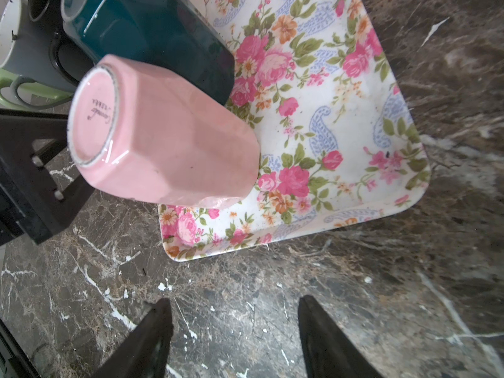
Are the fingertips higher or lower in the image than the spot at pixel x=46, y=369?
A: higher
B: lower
A
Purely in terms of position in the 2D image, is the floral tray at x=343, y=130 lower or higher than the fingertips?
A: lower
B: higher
B
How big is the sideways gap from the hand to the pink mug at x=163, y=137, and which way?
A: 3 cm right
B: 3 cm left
B
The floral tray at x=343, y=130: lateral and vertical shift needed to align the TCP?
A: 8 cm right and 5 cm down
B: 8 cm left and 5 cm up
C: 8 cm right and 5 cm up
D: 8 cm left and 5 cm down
C
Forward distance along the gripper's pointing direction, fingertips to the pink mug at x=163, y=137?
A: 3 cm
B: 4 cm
B
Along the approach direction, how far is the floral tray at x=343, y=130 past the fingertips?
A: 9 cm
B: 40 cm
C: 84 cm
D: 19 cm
A
